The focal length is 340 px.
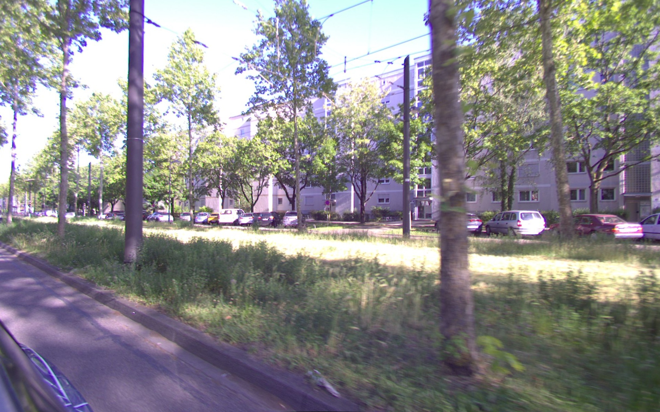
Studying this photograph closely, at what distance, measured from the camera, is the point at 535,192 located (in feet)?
122

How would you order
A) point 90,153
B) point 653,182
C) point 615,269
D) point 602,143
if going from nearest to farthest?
point 615,269 < point 602,143 < point 653,182 < point 90,153

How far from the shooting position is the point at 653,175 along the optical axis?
29.7 meters

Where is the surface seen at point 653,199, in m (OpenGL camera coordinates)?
(28.51, 0.47, -29.78)

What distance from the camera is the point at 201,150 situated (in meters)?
50.0

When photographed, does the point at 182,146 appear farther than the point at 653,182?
Yes

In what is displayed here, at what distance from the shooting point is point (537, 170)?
36599 millimetres

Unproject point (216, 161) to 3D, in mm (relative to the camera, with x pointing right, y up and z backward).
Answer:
(-15318, 5954, -48579)

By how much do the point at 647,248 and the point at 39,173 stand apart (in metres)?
89.8

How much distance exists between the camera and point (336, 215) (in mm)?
44267

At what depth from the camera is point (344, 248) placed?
39.9 feet

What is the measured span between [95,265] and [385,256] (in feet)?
23.9

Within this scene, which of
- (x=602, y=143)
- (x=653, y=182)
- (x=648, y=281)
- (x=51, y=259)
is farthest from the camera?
(x=653, y=182)

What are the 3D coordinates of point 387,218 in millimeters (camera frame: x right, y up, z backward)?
(8397, -1754, -46284)

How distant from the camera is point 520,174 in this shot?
37664mm

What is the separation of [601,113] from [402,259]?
58.3 ft

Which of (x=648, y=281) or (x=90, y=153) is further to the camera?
(x=90, y=153)

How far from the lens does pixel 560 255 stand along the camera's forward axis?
31.9 ft

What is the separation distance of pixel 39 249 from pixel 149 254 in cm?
730

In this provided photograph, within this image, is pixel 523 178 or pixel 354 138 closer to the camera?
pixel 354 138

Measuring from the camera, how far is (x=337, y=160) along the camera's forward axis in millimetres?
41342

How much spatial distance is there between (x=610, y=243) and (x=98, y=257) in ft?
47.3

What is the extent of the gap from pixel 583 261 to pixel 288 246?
8882mm
